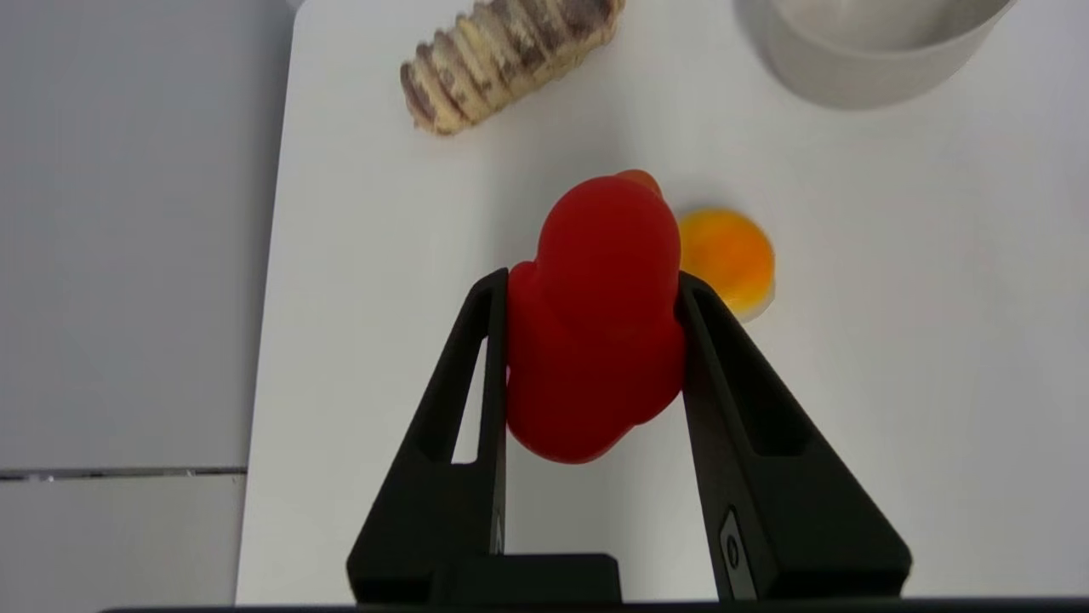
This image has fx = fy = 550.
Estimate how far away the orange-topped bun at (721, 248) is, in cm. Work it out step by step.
Physical span ≈ 5.9 cm
Endpoints: (683, 215), (773, 294)
Span in the image = √((773 − 683)² + (294 − 215)²) = 120 px
Depth = focal length × physical span / span in the image = 550 × 5.9 / 120 = 27.0 cm
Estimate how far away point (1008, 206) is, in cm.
27.3
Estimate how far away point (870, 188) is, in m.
0.293
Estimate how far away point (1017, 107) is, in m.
0.285
